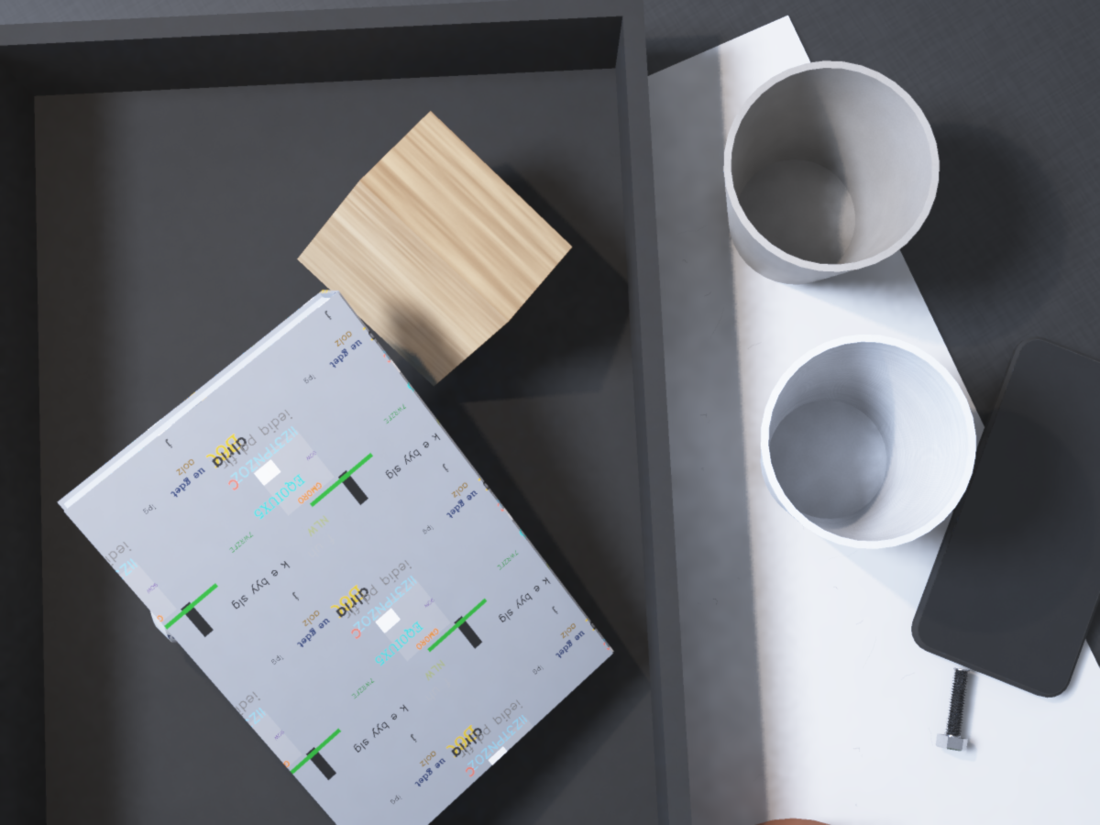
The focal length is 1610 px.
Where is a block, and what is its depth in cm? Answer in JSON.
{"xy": [434, 249], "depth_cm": 66.7}
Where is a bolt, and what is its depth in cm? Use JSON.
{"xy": [955, 715], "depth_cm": 74.2}
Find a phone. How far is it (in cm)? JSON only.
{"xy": [1024, 530], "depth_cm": 75.1}
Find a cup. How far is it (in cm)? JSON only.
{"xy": [867, 442], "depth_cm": 75.9}
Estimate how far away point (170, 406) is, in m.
0.761
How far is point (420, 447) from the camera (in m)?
0.669
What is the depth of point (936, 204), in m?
0.778
